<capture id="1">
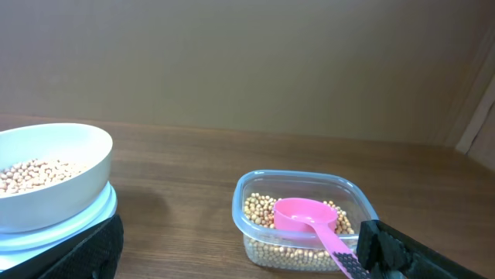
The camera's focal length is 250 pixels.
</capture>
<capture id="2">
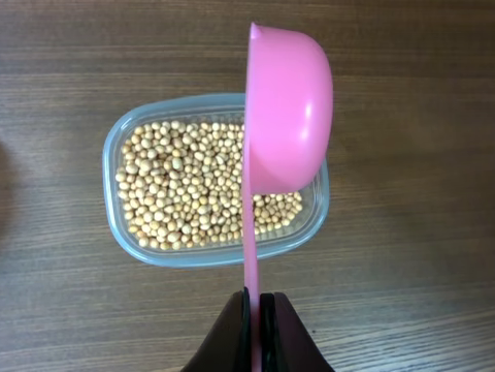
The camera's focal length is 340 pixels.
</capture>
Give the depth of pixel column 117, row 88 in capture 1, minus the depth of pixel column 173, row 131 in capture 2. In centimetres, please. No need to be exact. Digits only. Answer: 34
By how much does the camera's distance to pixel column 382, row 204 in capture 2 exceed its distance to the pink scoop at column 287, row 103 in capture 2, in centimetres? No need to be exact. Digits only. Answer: 22
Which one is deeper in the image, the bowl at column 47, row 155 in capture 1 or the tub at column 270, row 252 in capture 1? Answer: bowl
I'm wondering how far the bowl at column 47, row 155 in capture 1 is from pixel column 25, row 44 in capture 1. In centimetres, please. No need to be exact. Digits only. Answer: 37
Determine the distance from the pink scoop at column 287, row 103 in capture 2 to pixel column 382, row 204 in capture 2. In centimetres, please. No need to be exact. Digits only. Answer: 26
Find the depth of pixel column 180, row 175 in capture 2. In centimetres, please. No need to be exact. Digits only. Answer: 25
